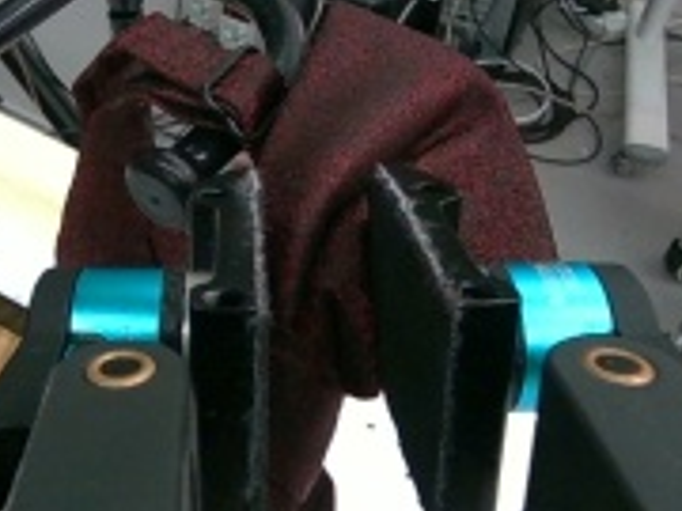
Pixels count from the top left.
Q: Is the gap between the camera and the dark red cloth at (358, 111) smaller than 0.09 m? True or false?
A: False.
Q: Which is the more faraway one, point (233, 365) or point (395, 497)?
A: Point (395, 497).
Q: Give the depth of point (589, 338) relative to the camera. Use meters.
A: 0.07 m.
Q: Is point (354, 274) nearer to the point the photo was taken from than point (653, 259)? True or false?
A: True.
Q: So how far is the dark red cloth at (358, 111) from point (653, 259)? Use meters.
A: 1.33 m.
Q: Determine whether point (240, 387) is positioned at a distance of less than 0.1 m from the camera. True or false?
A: True.
